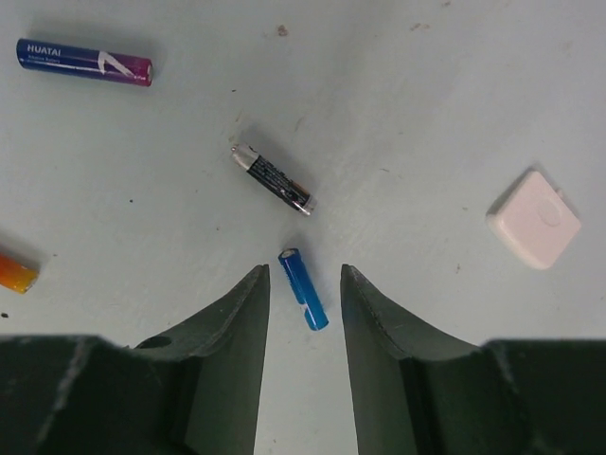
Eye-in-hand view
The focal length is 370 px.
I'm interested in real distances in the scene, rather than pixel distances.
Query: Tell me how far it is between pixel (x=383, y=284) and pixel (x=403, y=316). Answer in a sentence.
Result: The Euclidean distance from pixel (x=383, y=284) to pixel (x=403, y=316) measures 10.1 centimetres.
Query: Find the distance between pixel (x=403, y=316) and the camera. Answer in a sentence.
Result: Pixel (x=403, y=316) appears at a camera distance of 9.2 centimetres.
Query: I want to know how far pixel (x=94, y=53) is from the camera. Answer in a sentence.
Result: The depth of pixel (x=94, y=53) is 13.2 centimetres.
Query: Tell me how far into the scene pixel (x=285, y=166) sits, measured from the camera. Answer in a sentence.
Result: The camera sees pixel (x=285, y=166) at a depth of 16.4 centimetres.
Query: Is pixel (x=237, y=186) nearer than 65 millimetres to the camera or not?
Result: no
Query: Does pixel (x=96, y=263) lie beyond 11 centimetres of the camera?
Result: yes
